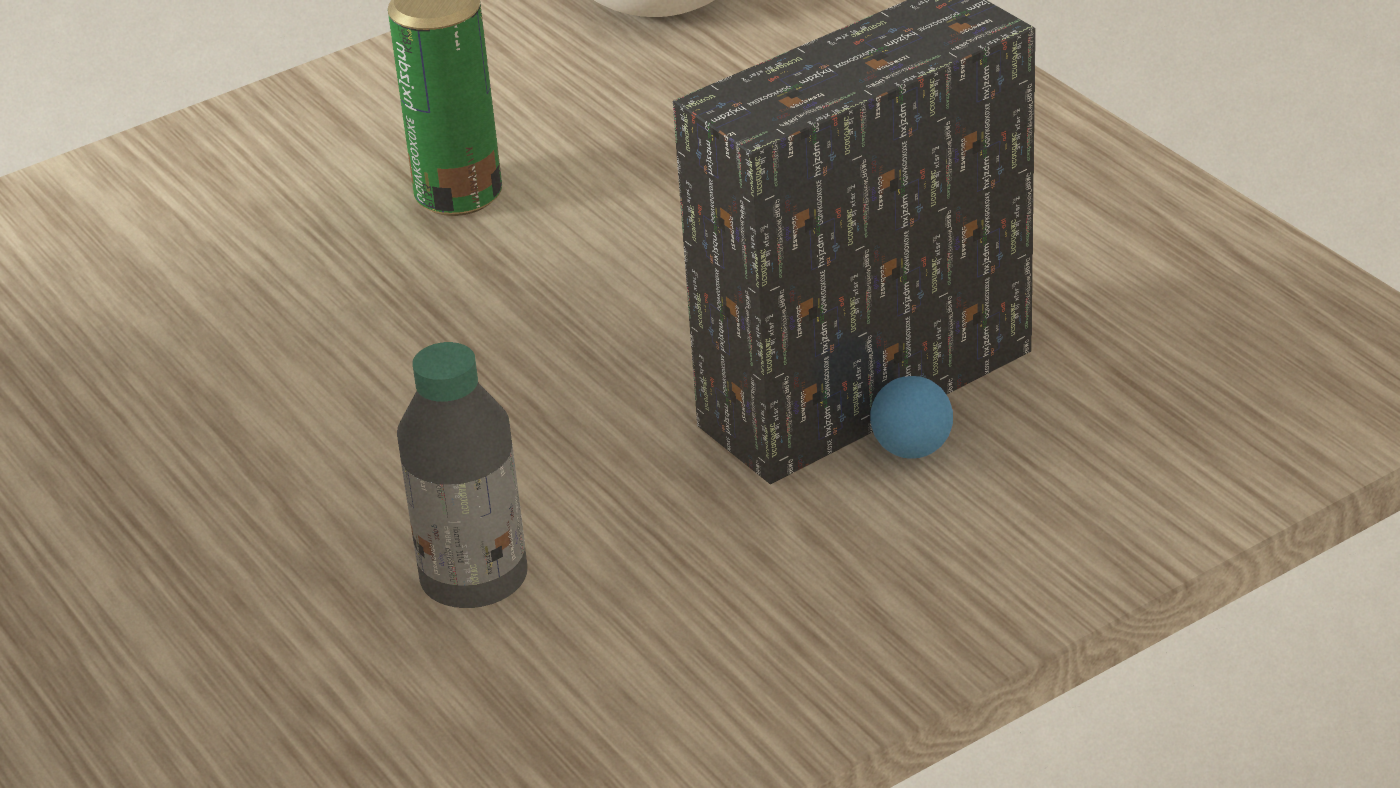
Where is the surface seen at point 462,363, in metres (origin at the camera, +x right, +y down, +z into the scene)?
(-0.113, -0.014, 1.373)

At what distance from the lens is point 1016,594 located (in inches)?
55.81

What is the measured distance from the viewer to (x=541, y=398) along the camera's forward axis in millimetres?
1567

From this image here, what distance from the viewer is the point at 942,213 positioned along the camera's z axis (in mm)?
1476

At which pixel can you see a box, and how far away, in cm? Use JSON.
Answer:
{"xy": [857, 224], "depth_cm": 144.1}

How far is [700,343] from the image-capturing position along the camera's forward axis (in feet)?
4.910

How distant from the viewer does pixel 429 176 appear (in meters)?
1.697

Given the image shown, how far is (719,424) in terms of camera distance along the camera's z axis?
151.6cm

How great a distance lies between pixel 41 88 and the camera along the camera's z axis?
3.305 m

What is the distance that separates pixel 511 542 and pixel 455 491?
5.1cm

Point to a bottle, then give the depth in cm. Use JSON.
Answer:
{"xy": [460, 483], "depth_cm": 138.6}

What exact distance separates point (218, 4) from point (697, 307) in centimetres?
207.8

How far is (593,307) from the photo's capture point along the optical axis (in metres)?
1.632

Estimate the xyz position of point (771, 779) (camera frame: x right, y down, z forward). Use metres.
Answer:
(0.033, 0.177, 1.326)

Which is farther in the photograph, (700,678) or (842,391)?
(842,391)

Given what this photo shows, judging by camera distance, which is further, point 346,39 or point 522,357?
point 346,39

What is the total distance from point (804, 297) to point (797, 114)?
0.321 feet

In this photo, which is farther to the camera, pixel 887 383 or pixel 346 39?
pixel 346 39

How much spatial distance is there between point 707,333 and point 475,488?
0.543 feet
